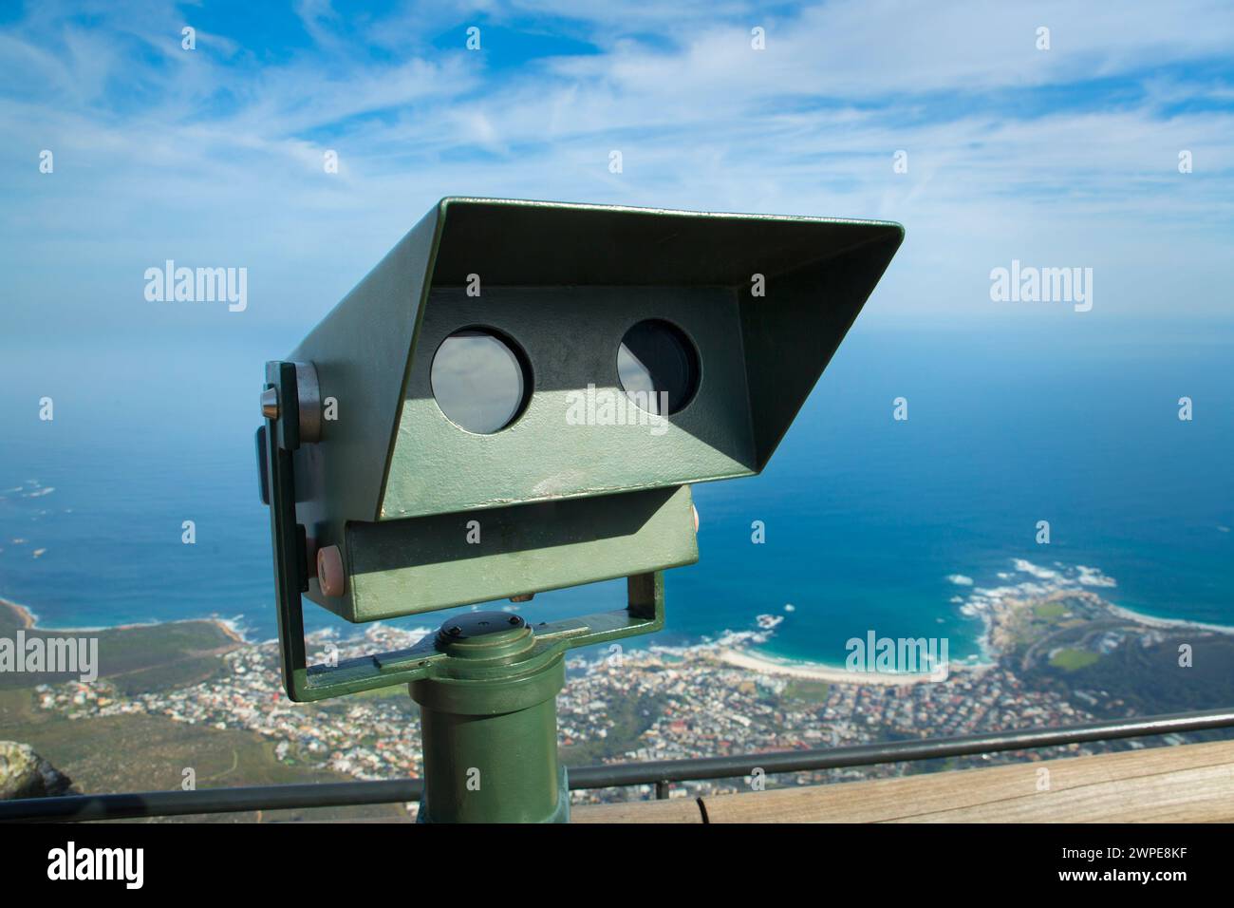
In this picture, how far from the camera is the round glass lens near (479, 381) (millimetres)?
677
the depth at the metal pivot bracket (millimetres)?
695
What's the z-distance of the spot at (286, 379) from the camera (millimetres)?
699
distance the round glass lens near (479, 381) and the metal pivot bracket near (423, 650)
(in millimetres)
178
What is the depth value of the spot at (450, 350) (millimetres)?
663
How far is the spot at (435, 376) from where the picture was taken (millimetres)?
658
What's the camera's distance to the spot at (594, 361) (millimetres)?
715
